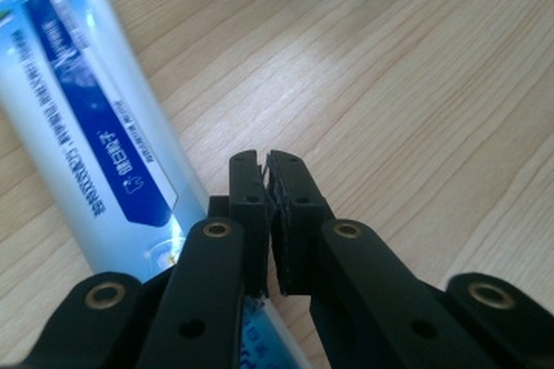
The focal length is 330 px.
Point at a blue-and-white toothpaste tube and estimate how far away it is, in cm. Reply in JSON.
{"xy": [48, 48], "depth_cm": 11.0}
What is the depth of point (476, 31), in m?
0.149
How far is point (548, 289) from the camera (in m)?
0.120
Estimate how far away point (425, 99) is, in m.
0.138
